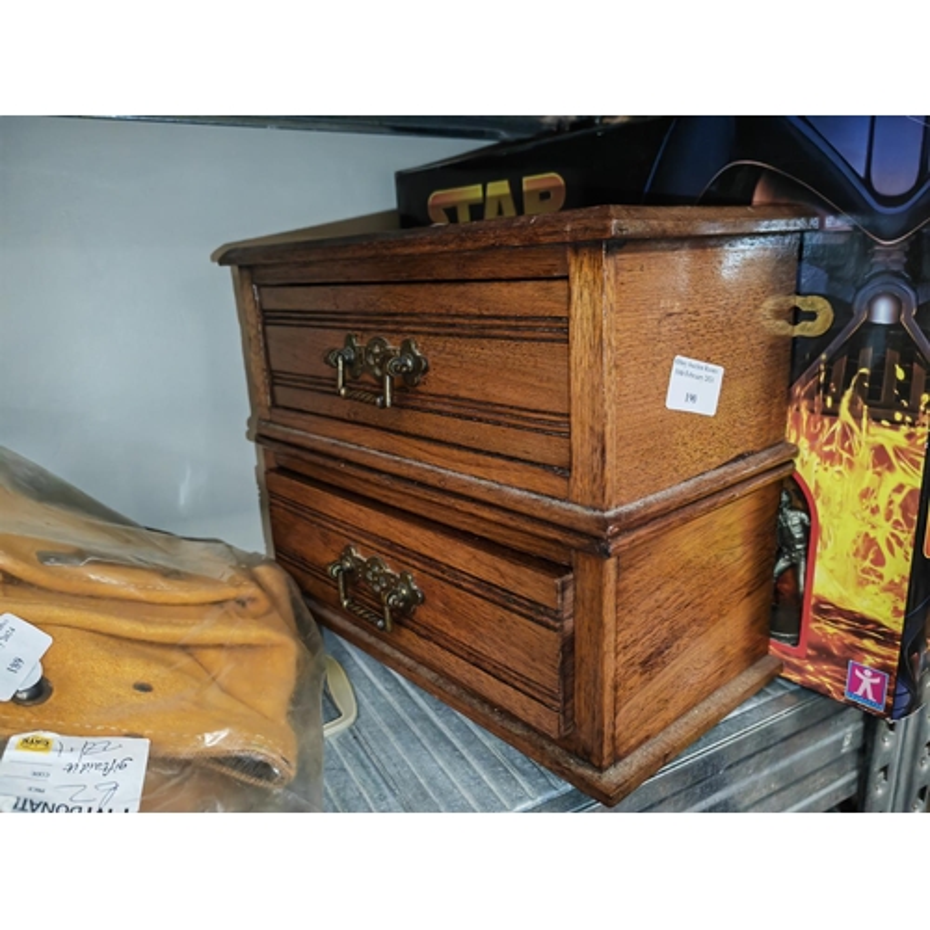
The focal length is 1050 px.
closer to viewer the cardboard box at (x=534, y=175) vs the mahogany drawer box at (x=534, y=464)	the mahogany drawer box
d(the cardboard box at (x=534, y=175), the box base plinth at (x=551, y=750))	38.9 cm
the lower drawer at (x=434, y=596) / the mahogany drawer box at (x=534, y=464) distance	12.2 cm
the mahogany drawer box at (x=534, y=464) width, estimated	34.6 cm
